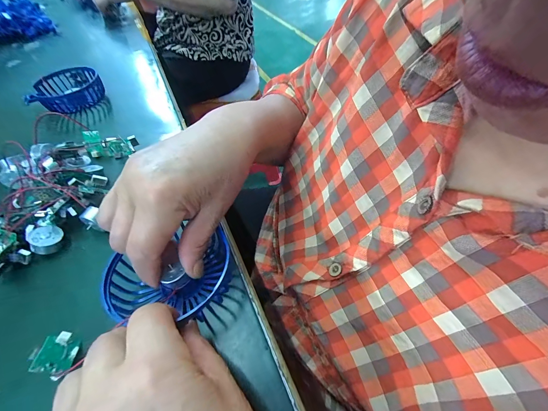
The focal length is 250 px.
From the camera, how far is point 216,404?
0.104 m

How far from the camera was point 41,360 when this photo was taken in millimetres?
158

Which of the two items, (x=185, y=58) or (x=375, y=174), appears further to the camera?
(x=185, y=58)

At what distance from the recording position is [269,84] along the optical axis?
0.330 m

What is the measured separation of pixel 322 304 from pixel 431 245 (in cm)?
11.2

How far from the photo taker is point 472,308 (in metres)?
0.150

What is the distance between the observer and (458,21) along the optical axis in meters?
0.130

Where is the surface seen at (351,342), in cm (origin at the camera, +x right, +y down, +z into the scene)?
(6.6, 11.7, 21.4)

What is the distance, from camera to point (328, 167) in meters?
0.237

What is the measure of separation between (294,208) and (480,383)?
202mm

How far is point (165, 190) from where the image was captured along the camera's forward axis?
0.495 ft

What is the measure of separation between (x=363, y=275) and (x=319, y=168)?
0.108 meters

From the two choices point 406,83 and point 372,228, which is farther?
point 372,228

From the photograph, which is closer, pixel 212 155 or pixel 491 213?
pixel 491 213

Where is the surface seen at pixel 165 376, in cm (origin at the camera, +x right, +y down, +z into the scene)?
(-4.4, 6.9, 10.1)

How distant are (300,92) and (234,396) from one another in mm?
298

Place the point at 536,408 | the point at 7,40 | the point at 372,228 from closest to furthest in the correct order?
the point at 536,408 → the point at 372,228 → the point at 7,40

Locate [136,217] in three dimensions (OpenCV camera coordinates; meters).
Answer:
(-0.085, 0.007, 0.154)

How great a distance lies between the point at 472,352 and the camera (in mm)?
150

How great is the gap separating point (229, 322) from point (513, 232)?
0.190 meters

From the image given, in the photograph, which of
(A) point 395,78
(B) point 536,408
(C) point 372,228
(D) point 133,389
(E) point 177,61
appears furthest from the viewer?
(E) point 177,61

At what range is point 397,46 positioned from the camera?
0.175 m

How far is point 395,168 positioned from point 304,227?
116mm
